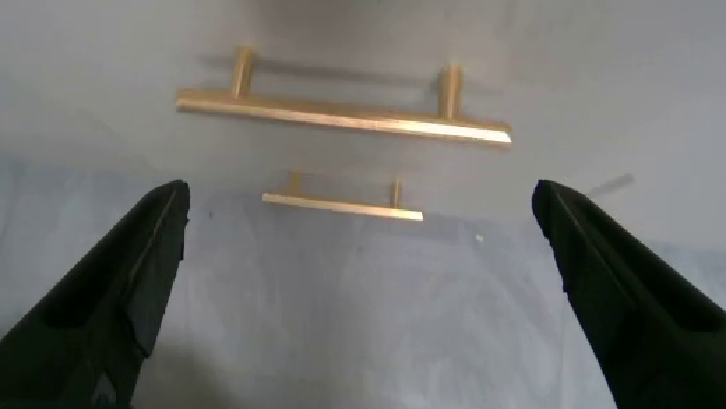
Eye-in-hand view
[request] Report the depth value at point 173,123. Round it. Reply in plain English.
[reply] Its depth is about 31 centimetres.
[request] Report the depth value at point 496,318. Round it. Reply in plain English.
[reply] Its depth is about 59 centimetres.
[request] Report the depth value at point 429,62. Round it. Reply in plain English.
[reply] Its depth is about 20 centimetres.
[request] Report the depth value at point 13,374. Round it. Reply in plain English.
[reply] Its depth is about 7 centimetres.
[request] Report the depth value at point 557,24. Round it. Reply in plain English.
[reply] Its depth is about 17 centimetres.
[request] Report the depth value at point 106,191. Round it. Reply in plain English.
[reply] Its depth is about 61 centimetres.
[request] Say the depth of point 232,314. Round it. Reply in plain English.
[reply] It's about 58 centimetres away.
